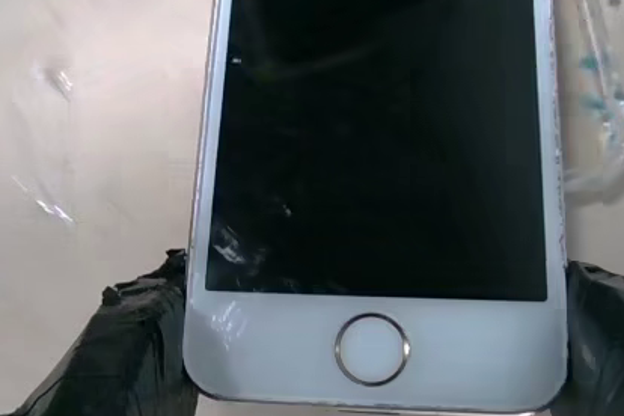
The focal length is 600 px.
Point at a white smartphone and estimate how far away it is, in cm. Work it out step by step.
Location: (379, 240)
Edge pixels: (201, 143), (558, 143)
Size in the image = 558 - 201 = 357 px
Real size ~ 5.4 cm
Depth = focal length * real size / size in the image = 600 * 5.4 / 357 = 9.1 cm
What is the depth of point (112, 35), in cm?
12.7
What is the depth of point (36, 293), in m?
0.12
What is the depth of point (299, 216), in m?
0.09
